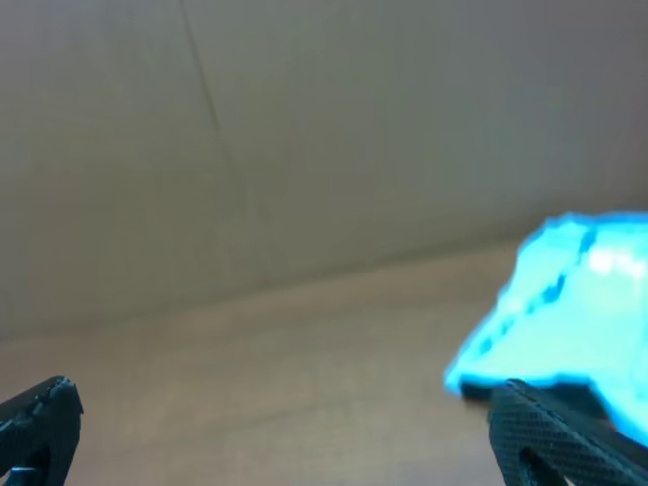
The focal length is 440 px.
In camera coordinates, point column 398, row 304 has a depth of 575 millimetres.
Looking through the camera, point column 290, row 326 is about 581 millimetres away.
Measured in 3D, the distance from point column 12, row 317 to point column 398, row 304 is 648 millimetres.
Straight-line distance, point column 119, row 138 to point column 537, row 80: 542 millimetres.
